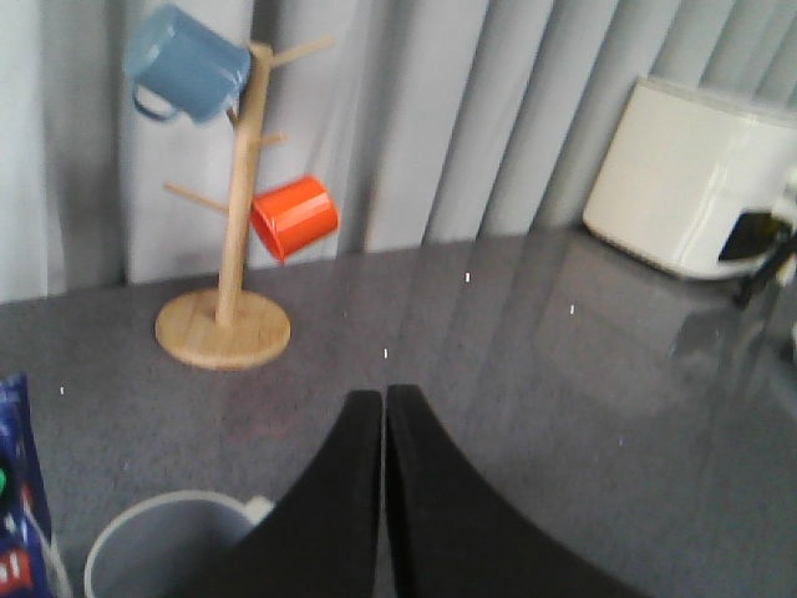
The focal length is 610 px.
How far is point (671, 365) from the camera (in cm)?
71.8
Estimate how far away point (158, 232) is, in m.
0.645
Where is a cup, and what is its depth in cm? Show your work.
Location: (176, 59)
Opposite edges: (130, 43), (231, 103)
Apparent size = √((231 - 130)² + (103 - 43)²) = 117 px
Real size ≈ 8.6 cm
Distance = focal length × real size / apparent size = 610 × 8.6 / 117 = 44.8 cm
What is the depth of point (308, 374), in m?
0.579
